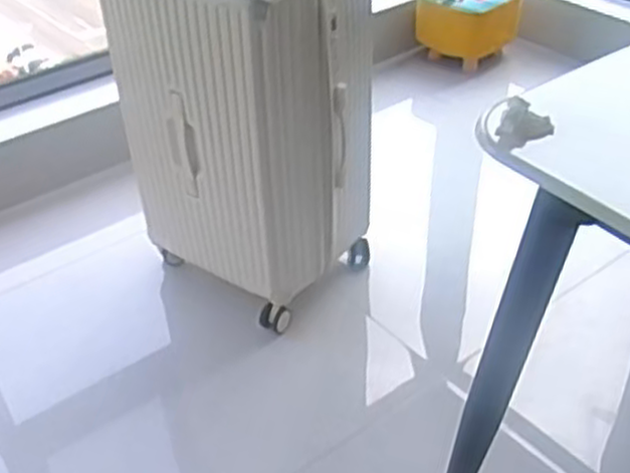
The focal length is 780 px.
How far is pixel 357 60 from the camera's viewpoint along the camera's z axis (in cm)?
149.4

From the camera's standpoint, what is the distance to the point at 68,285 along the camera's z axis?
97.28 inches

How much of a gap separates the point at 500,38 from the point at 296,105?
1.472 meters

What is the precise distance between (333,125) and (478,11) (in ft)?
4.139

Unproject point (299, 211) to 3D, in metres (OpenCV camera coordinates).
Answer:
(-0.029, -0.048, 1.510)

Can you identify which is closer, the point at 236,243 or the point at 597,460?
the point at 597,460

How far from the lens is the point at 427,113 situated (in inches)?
111.63

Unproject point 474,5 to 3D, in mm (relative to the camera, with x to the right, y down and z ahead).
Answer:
(508, -732, 2510)

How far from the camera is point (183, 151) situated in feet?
4.925

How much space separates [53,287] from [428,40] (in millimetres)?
1475

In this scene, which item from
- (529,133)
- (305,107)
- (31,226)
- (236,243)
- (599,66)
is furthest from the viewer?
(31,226)

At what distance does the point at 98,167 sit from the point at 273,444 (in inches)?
39.86

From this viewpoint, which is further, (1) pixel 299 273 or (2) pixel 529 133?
(1) pixel 299 273

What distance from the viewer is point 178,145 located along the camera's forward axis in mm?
1494

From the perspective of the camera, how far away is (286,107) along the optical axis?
135.7 cm

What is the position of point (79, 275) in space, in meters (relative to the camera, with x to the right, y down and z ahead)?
(-0.750, 0.126, 2.486)

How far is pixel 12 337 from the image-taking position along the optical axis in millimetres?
2481

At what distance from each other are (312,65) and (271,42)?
11.6 centimetres

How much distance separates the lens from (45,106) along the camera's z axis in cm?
213.3

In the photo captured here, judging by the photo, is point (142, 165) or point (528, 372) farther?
point (142, 165)

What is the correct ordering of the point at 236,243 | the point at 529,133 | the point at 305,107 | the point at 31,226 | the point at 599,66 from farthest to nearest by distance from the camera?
the point at 31,226
the point at 236,243
the point at 305,107
the point at 599,66
the point at 529,133

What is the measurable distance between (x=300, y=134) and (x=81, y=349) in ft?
5.228

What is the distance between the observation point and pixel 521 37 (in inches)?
101.90
